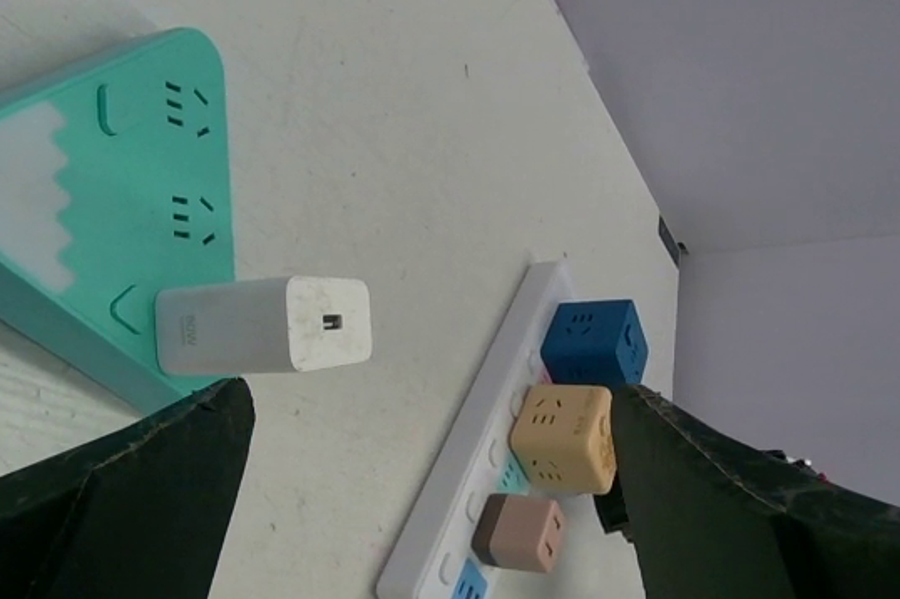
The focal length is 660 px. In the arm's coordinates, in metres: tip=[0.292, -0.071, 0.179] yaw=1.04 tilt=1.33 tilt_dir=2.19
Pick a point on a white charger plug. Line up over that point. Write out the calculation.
White charger plug: pixel (295, 323)
Where the gripper would land: (53, 414)
Offset right in the picture ≈ 0.023 m
Offset up in the picture ≈ 0.028 m
Picture right, in the arm's axes = (cos(yaw), sin(yaw)) = (cos(1.04), sin(1.04)) = (0.506, 0.862)
Picture up, in the arm's axes = (-sin(yaw), cos(yaw)) = (-0.862, 0.506)
Move = offset right * picture right + offset up * picture up = 0.023 * (0.506, 0.862) + 0.028 * (-0.862, 0.506) = (-0.012, 0.034) m
New position = tip + move = (0.292, -0.071) + (-0.012, 0.034) = (0.280, -0.037) m
Distance to move = sqrt((-0.012)^2 + 0.034^2) = 0.036 m
Lined up already (within 0.02 m)? 0.036 >= 0.02, so no
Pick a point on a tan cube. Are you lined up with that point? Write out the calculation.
Tan cube: pixel (559, 437)
Where the gripper would land: (53, 414)
Offset right in the picture ≈ 0.278 m
Offset up in the picture ≈ 0.000 m
Picture right, in the arm's axes = (cos(yaw), sin(yaw)) = (cos(1.04), sin(1.04)) = (0.506, 0.862)
Picture up, in the arm's axes = (-sin(yaw), cos(yaw)) = (-0.862, 0.506)
Move = offset right * picture right + offset up * picture up = 0.278 * (0.506, 0.862) + 0.000 * (-0.862, 0.506) = (0.141, 0.240) m
New position = tip + move = (0.292, -0.071) + (0.141, 0.240) = (0.433, 0.169) m
Distance to move = sqrt(0.141^2 + 0.240^2) = 0.278 m
Lined up (within 0.02 m)? 0.278 >= 0.02, so no
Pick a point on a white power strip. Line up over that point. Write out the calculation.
White power strip: pixel (434, 588)
Where the gripper would land: (53, 414)
Offset right in the picture ≈ 0.199 m
Offset up in the picture ≈ -0.085 m
Picture right, in the arm's axes = (cos(yaw), sin(yaw)) = (cos(1.04), sin(1.04)) = (0.506, 0.862)
Picture up, in the arm's axes = (-sin(yaw), cos(yaw)) = (-0.862, 0.506)
Move = offset right * picture right + offset up * picture up = 0.199 * (0.506, 0.862) + (-0.085) * (-0.862, 0.506) = (0.174, 0.129) m
New position = tip + move = (0.292, -0.071) + (0.174, 0.129) = (0.466, 0.058) m
Distance to move = sqrt(0.174^2 + 0.129^2) = 0.217 m
Lined up already (within 0.02 m)? 0.217 >= 0.02, so no
